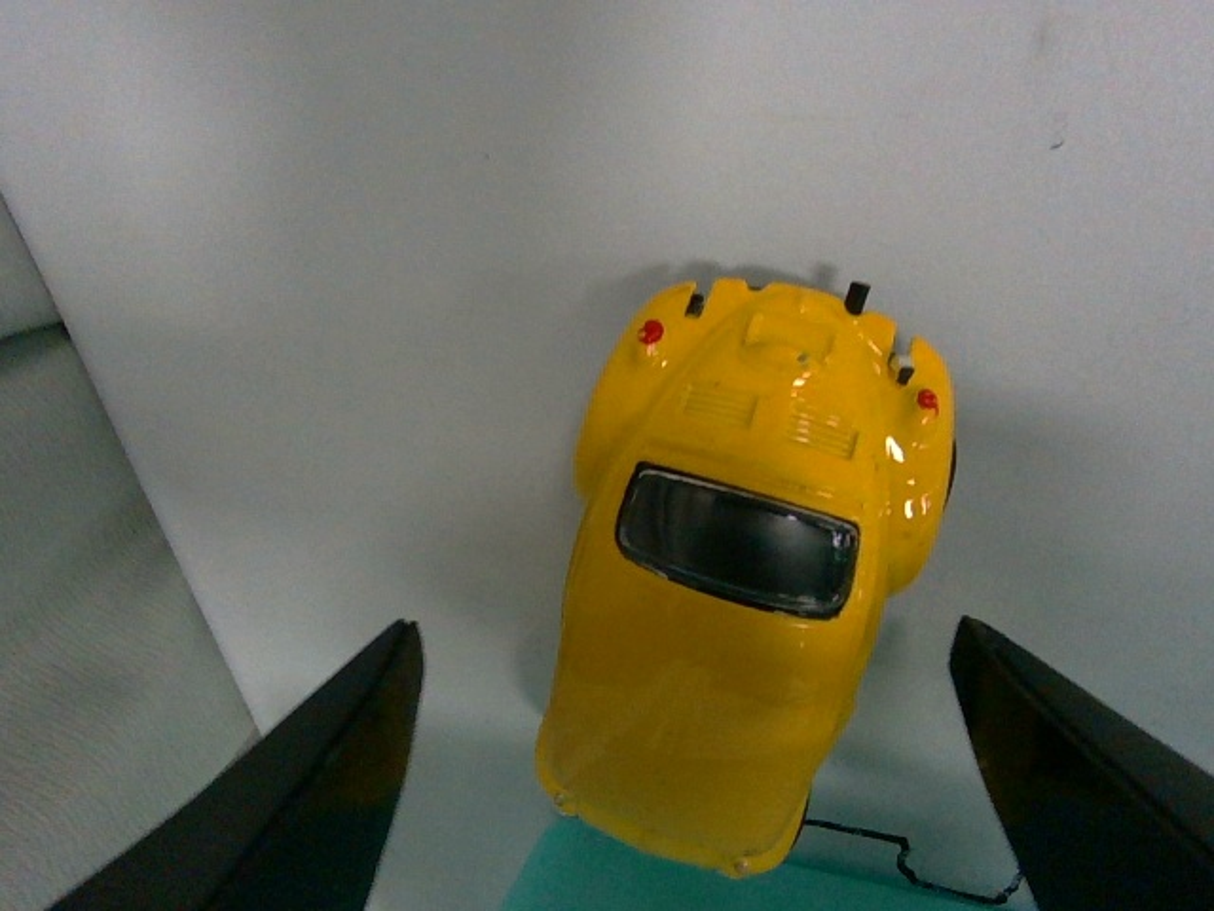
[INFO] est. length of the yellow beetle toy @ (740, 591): 8 cm
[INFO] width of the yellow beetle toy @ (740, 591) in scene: 4 cm
